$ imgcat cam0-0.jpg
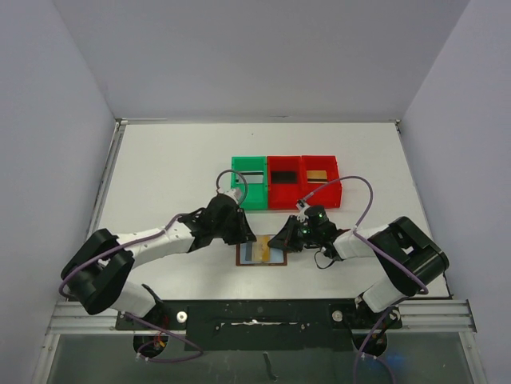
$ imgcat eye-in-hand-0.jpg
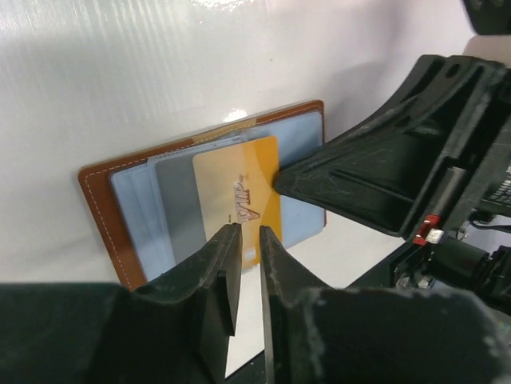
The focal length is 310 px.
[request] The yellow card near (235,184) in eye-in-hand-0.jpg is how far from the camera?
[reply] 18.9 centimetres
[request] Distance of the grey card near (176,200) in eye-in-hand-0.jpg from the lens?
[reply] 17.1 centimetres
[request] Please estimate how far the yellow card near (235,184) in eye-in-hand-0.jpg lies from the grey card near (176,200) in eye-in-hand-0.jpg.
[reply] 3.7 centimetres
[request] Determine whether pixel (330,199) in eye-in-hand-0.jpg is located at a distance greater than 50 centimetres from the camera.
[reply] nope
